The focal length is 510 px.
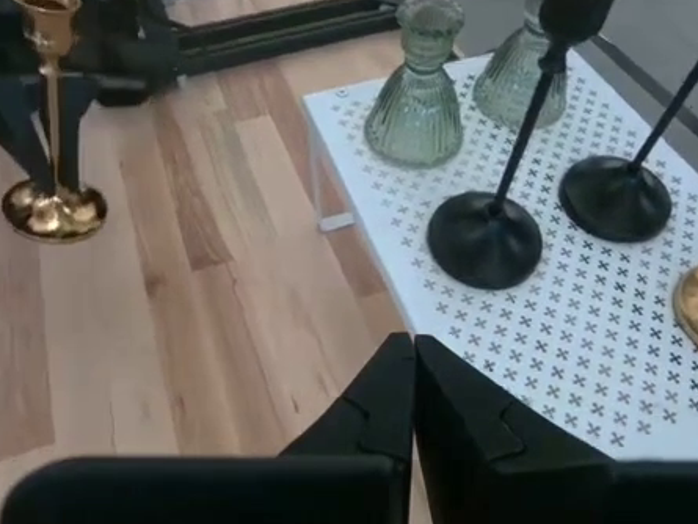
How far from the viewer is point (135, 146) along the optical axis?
1.880 ft

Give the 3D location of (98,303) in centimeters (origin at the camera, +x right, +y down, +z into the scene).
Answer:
(-22.4, 3.7, 46.2)

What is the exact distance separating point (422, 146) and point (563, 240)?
0.11m

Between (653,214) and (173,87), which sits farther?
(173,87)

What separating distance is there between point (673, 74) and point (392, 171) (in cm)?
221.2

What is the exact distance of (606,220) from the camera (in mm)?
298

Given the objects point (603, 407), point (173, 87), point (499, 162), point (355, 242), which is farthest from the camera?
point (173, 87)

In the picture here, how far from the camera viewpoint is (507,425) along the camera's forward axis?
2.54 inches

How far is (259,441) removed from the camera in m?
0.40

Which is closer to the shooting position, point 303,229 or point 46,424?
point 46,424

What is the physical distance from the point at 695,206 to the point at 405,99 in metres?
0.20

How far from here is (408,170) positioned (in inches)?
13.45

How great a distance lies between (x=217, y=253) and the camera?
49.2 cm

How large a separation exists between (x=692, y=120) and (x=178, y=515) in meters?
2.31

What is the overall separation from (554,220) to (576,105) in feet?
0.38

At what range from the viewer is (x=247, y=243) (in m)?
0.50

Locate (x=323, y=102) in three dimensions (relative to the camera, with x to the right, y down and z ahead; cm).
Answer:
(-1.8, -11.7, 37.9)

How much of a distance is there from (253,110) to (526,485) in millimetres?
607

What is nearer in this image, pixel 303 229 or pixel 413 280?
pixel 413 280

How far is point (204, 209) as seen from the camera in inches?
20.55

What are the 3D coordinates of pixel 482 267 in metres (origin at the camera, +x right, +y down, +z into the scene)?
(0.074, 0.003, 0.282)

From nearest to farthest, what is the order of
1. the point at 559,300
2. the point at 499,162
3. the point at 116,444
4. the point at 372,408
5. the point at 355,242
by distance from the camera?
the point at 372,408 < the point at 559,300 < the point at 499,162 < the point at 116,444 < the point at 355,242

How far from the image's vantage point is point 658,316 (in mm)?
278
